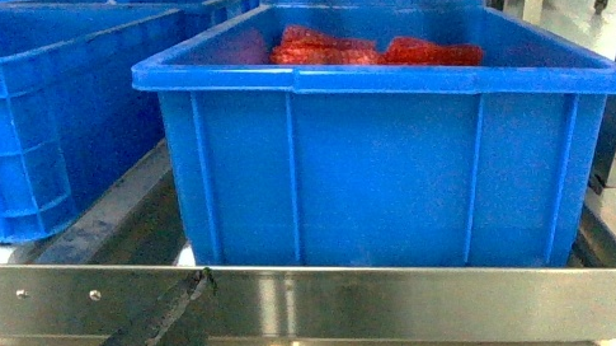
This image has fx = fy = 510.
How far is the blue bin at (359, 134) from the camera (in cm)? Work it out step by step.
Real size ≈ 30.6 cm
Edges: (167, 132), (596, 137)
Size in the image = sqrt((596 - 167)^2 + (137 - 132)^2) = 429 px
Distance from the camera = focal length * real size / size in the image = 510 * 30.6 / 429 = 36.4 cm
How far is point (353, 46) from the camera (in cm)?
75.6
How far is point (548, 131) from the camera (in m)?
0.36
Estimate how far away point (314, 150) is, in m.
0.36
